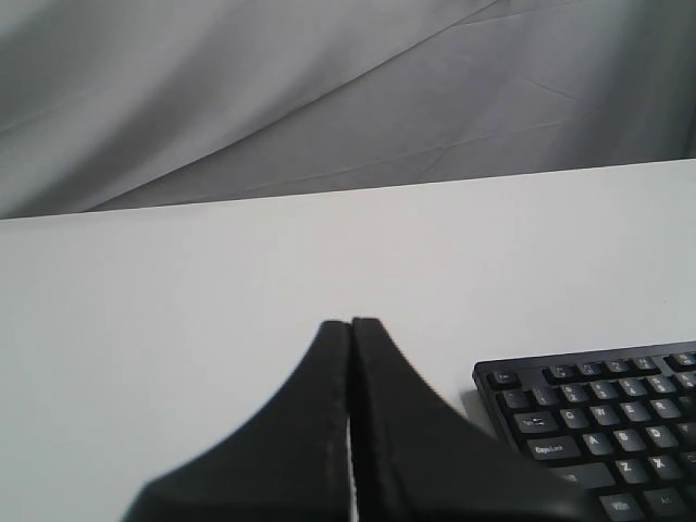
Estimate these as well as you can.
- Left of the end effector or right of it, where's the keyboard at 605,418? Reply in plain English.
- With respect to the fingers, the keyboard at 605,418 is located on the right.
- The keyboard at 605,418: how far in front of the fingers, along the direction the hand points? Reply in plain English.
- The fingertips would draw even with the keyboard at 605,418 after a forward move of 158 millimeters.
